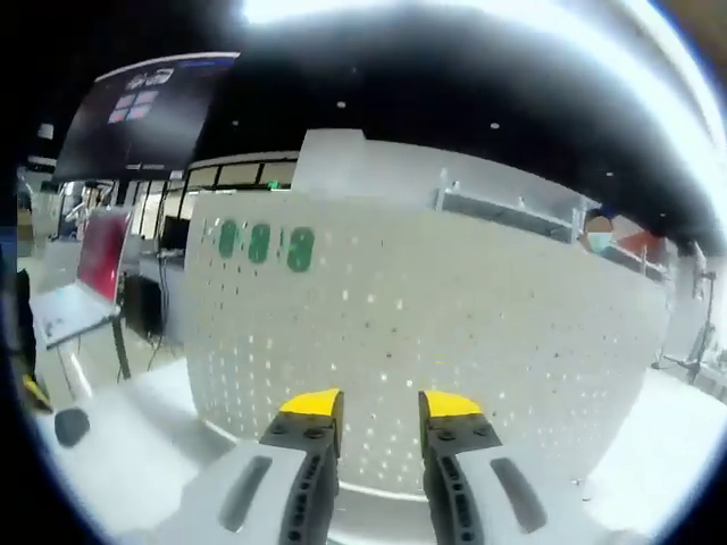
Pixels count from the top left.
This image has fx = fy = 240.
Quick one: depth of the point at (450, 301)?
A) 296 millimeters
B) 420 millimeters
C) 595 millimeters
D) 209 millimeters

D

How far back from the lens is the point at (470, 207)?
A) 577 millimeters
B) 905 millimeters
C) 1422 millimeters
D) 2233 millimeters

D

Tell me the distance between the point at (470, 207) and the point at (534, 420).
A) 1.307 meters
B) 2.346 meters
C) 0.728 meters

B

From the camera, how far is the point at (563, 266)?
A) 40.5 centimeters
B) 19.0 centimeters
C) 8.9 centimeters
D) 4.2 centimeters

B

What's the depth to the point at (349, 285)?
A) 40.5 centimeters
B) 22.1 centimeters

B

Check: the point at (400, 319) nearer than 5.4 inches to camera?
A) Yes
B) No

B

